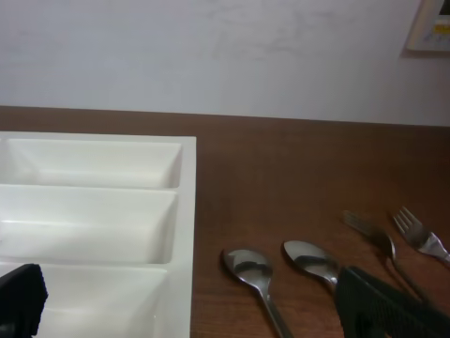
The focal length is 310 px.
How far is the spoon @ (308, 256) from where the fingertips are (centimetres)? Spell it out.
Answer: Twenty-six centimetres.
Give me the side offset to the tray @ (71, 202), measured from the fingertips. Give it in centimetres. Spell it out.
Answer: Thirteen centimetres left.
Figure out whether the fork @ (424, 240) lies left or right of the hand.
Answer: Right.
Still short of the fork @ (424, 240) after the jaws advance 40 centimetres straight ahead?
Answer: No.
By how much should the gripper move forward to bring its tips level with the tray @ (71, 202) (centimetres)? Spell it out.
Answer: Twenty-two centimetres.
